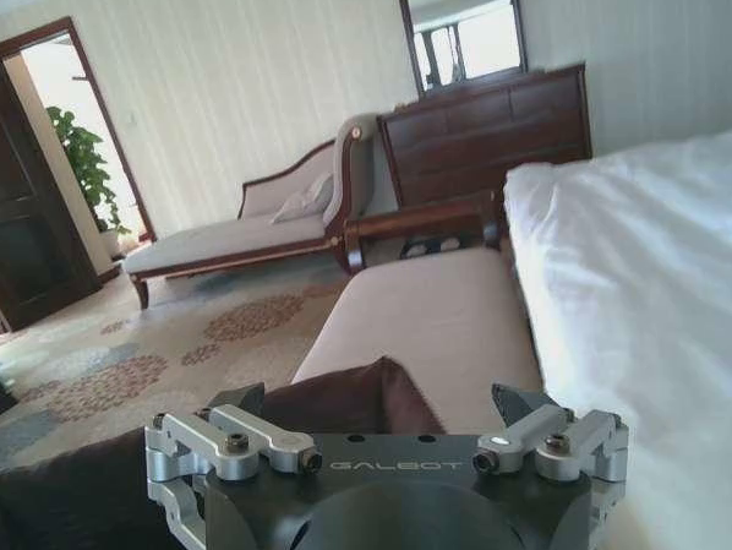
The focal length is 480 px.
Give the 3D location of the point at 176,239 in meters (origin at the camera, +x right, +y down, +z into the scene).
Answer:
(-1.358, -0.254, 3.422)

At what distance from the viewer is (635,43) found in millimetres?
2934

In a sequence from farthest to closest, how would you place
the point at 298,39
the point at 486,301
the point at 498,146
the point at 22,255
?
the point at 22,255 > the point at 298,39 > the point at 498,146 > the point at 486,301

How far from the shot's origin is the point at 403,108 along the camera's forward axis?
2.856 m

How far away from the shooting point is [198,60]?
341.9 cm

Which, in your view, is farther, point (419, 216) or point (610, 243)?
point (419, 216)

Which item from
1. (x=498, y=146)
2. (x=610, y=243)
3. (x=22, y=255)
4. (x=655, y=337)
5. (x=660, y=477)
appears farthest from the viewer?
(x=22, y=255)

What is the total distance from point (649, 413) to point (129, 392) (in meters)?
2.213

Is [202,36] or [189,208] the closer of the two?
[202,36]

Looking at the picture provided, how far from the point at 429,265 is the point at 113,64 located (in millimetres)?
3339

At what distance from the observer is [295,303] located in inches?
107.36

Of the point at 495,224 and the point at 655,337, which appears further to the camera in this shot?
the point at 495,224

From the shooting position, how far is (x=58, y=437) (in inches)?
73.46

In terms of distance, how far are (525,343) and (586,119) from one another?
7.299ft

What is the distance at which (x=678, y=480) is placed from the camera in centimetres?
29.3

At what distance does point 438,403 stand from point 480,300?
1.284 feet

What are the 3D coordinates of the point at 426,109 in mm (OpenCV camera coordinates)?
(352, -962, 2814)

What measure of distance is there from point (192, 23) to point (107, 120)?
1.041 meters

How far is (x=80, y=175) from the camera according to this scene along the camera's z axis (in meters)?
4.744

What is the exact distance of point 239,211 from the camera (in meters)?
3.690

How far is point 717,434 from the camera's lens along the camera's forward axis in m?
0.321

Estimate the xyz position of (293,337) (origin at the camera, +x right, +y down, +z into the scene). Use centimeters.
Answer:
(-34.8, 30.0, 228.8)

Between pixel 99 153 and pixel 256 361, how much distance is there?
3.772 metres
